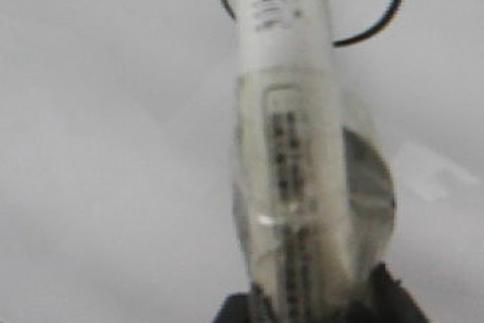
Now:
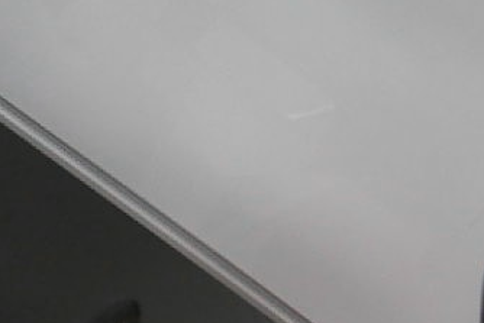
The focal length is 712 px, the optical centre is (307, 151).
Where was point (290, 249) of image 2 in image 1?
out of view
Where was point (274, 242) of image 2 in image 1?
out of view
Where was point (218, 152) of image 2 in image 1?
out of view
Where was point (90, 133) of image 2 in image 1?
out of view
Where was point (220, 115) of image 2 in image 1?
out of view
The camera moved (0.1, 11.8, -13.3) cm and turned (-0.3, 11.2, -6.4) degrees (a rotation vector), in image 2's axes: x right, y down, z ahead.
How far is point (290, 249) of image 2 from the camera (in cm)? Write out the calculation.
Same point in image 1: out of view, so can't triangulate
Depth by eye: about 42.4 cm
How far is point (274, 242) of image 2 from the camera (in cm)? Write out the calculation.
Same point in image 1: out of view, so can't triangulate
Depth by eye: about 42.6 cm
